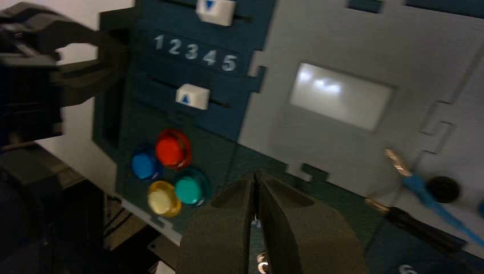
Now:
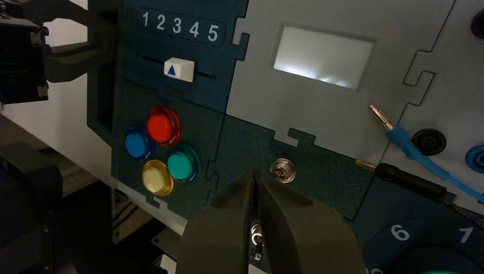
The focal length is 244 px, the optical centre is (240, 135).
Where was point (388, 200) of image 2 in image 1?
[398, 240]
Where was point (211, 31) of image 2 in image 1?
[226, 60]
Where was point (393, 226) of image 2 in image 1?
[401, 266]
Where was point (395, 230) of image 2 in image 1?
[404, 269]
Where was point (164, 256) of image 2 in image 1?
[160, 263]
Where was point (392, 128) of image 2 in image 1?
[406, 172]
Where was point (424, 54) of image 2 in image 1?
[443, 105]
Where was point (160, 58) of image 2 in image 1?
[172, 81]
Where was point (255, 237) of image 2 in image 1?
[263, 266]
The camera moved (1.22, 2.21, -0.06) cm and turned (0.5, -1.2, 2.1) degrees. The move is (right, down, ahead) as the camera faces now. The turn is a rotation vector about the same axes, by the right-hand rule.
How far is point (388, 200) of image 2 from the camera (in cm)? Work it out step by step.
Same point in image 1: (398, 240)
Lens distortion: small
With the camera's turn undone = (398, 240) rotated by (-0.5, 1.2, -2.1) degrees = (410, 238)
Disparity in y = 238 − 200 = 38 px
Pixels from centre = 238 − 135 = 103 px
Depth = (focal length × move down − pixels from centre × move ahead) ÷ disparity = (244 × 2.21 − 103 × (-0.06)) ÷ 38 = (539.24 − (-6.18)) ÷ 38 = 545.42 ÷ 38 = 14.4 cm
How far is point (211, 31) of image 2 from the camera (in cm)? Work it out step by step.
Same point in image 1: (226, 60)
Lens distortion: small
With the camera's turn undone = (226, 60) rotated by (-0.5, 1.2, -2.1) degrees = (228, 63)
Disparity in y = 63 − 31 = 32 px
Pixels from centre = 63 − 135 = -72 px
Depth = (focal length × move down − pixels from centre × move ahead) ÷ disparity = (244 × 2.21 − (-72) × (-0.06)) ÷ 32 = (539.24 − 4.32) ÷ 32 = 534.92 ÷ 32 = 16.7 cm
